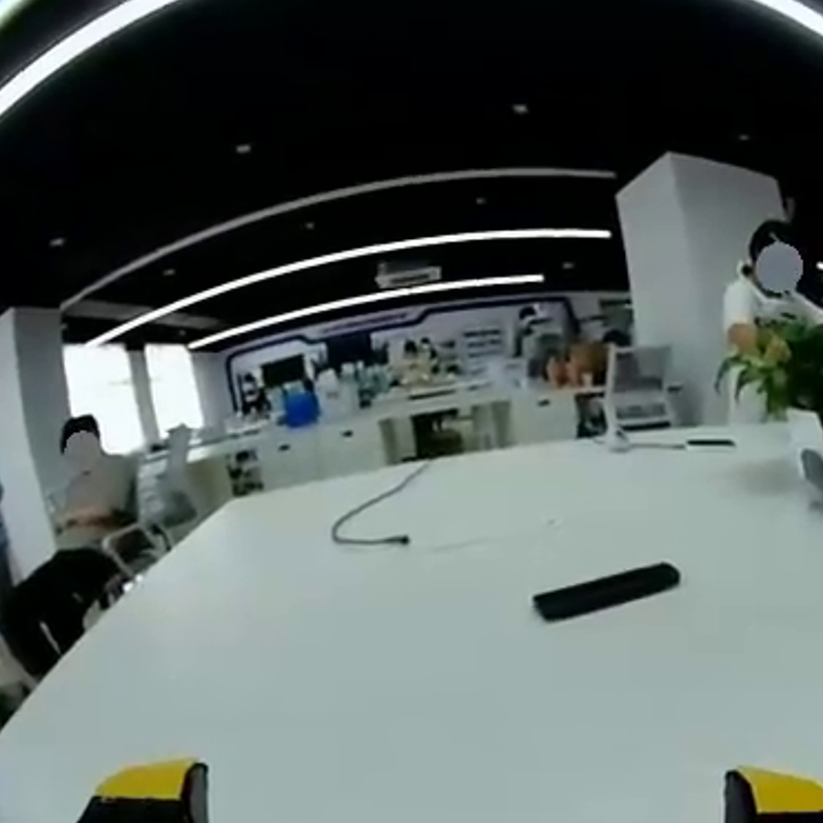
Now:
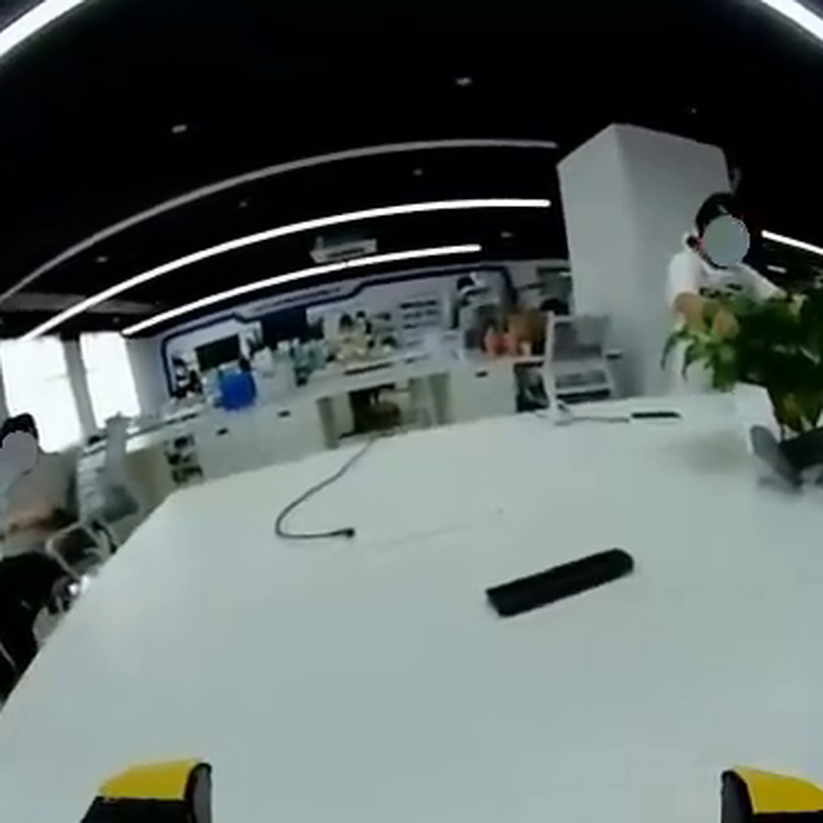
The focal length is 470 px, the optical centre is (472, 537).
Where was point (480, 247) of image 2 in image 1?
[542, 277]
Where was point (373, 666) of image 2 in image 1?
[415, 662]
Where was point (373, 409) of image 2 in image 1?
[436, 435]
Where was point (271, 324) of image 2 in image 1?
[336, 347]
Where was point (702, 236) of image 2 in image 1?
[755, 264]
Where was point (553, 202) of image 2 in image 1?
[613, 233]
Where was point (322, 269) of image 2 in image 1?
[387, 294]
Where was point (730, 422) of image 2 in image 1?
[785, 450]
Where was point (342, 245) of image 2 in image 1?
[406, 271]
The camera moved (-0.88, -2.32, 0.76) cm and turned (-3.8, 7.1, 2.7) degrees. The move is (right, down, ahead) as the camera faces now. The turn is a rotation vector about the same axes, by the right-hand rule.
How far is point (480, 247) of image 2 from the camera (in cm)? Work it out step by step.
Same point in image 1: (542, 277)
Lens distortion: too large to triangulate
Estimated depth ≈ 451.9 cm
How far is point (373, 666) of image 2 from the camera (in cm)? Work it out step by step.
Same point in image 1: (415, 662)
Lens distortion: small
With the camera's turn undone = (415, 662) rotated by (3.8, -7.1, -2.7) degrees = (361, 635)
Disparity in y = 635 - 666 = -31 px
Pixels from centre = 635 - 537 = 98 px
Depth = (focal length * move down - pixels from centre * move ahead) / disparity = (470 * (-2.32) - 98 * 0.76) / (-31) = (-1090.4 - 74.48) / (-31) = -1164.88 / (-31) = 37.6 cm
